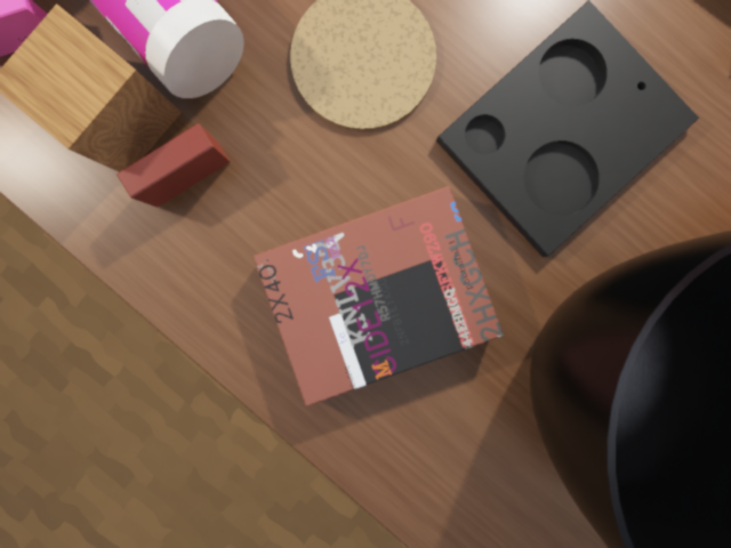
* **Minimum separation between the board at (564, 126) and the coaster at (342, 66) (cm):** 2.4 cm
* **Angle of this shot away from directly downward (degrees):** 1°
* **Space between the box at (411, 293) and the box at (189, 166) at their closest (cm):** 6.3 cm
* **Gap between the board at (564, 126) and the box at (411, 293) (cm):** 2.0 cm
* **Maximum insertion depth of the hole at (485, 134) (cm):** 0.6 cm
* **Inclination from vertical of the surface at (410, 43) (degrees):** 90°
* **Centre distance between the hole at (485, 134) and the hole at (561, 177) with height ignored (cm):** 5.4 cm
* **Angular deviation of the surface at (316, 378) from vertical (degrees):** 90°
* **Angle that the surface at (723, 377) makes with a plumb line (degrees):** 90°
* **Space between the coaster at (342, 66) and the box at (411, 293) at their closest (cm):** 5.3 cm
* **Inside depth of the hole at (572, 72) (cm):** 0.8 cm
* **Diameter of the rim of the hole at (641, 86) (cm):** 0.6 cm
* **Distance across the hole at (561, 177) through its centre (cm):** 4.7 cm
